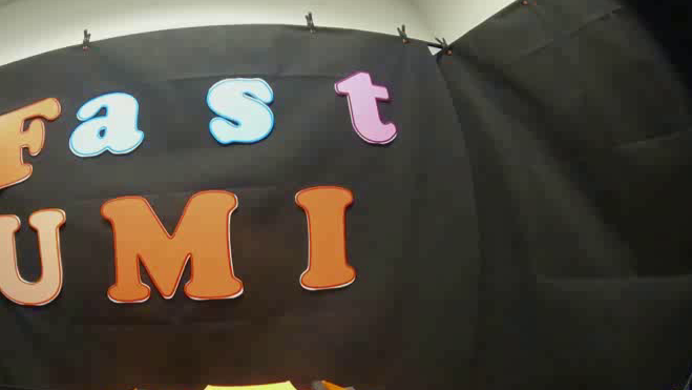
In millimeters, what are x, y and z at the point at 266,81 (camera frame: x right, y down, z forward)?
(-222, -418, 1003)

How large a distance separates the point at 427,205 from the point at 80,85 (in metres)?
1.21

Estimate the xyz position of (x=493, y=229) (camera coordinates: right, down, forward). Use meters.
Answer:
(0.516, 0.106, 1.074)

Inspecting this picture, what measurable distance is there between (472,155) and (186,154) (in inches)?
37.42

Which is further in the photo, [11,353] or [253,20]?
[253,20]

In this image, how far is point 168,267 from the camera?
0.77 meters

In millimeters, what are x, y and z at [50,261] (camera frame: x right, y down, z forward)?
(-802, 188, 654)

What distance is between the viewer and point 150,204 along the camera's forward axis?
31.16 inches

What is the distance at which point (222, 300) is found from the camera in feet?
2.65

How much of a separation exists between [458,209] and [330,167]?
465mm

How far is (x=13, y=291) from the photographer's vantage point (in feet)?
1.92

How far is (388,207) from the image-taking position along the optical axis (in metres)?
1.03

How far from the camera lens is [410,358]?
94.9 cm

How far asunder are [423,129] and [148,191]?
2.994ft

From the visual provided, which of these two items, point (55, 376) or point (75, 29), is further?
point (75, 29)

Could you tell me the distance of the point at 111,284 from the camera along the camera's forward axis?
0.71m

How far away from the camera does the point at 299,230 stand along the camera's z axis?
0.92 metres

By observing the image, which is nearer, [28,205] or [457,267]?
[28,205]

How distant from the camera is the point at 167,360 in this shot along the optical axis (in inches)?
28.24

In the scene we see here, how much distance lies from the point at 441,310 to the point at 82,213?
1.14 metres

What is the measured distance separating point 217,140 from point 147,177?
0.23m
